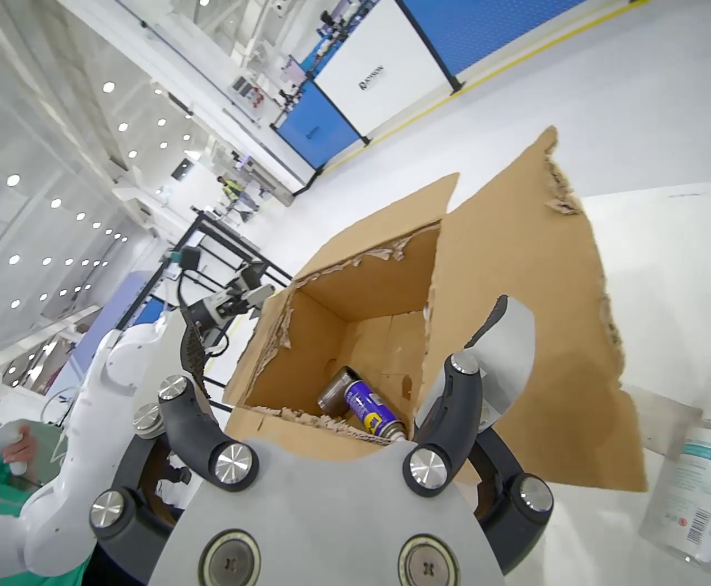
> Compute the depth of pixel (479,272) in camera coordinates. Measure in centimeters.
About 20.7 centimeters.
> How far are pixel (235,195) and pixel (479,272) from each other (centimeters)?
About 538.5 centimeters.
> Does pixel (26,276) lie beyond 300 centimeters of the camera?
Yes.
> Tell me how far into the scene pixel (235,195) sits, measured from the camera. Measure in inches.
About 194.5 inches.
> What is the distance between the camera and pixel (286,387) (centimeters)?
About 44.0 centimeters.
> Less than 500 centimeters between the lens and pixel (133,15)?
Yes.
